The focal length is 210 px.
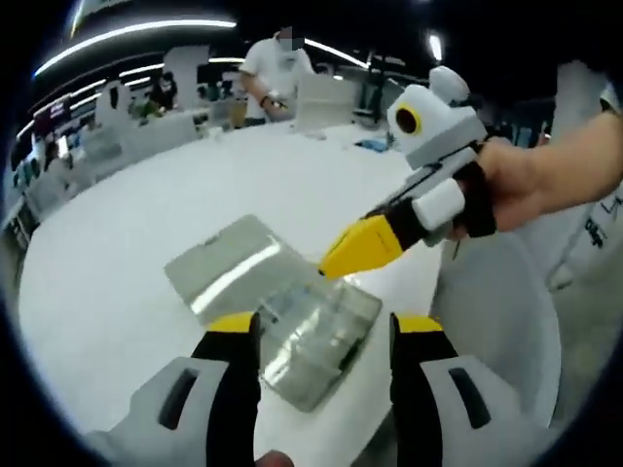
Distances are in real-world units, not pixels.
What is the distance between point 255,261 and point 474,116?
297 millimetres

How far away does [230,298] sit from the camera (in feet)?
0.74

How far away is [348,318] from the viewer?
24.2 cm

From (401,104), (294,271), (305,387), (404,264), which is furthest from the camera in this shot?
(404,264)

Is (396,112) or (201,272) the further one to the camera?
(201,272)

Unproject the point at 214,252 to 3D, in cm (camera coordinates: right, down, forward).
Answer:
(-14.4, 3.5, 25.4)

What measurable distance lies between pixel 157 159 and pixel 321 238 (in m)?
0.89

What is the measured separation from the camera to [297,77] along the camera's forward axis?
1227 mm

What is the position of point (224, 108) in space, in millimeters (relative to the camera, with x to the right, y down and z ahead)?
(-1340, -1646, 2320)

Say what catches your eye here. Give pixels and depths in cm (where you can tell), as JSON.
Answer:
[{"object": "clear plastic box", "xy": [321, 341]}, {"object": "person", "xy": [277, 58], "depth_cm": 109.1}, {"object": "white table", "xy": [117, 244]}, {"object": "white mesh chair", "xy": [505, 321]}]

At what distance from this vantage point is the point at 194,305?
0.20m

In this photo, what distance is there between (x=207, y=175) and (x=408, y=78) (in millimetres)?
5408

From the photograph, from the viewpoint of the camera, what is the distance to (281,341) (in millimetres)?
228

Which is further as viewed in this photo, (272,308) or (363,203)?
(363,203)

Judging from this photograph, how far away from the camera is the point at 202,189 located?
0.50m

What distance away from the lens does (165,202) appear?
0.43 m

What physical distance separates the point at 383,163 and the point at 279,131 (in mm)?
652

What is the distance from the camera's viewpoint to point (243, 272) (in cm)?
25.5
